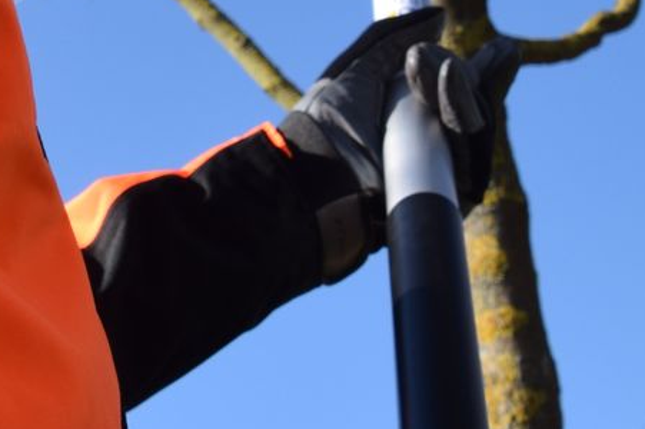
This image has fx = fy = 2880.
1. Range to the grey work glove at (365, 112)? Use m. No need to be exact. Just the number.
1.95
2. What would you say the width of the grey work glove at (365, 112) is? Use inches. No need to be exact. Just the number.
5
